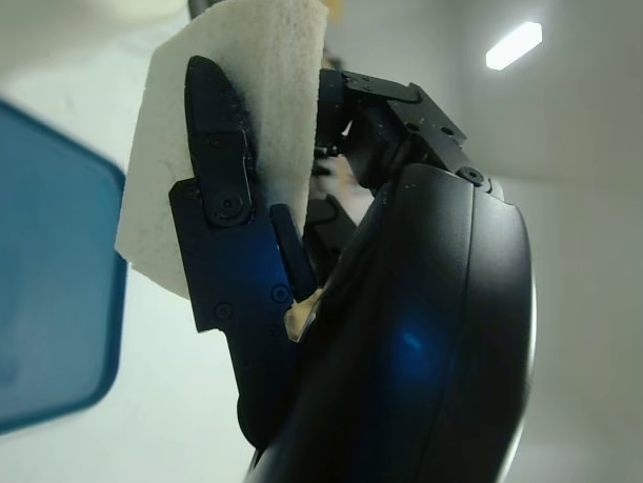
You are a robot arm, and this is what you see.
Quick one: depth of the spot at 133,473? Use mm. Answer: 325 mm.
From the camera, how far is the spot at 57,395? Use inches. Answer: 9.8 in.
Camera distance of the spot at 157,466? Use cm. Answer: 36.1 cm.
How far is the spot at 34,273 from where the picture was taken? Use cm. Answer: 23.4 cm.
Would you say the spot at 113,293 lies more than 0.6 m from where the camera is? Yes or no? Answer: No.
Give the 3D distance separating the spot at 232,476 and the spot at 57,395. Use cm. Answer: 39.5 cm.
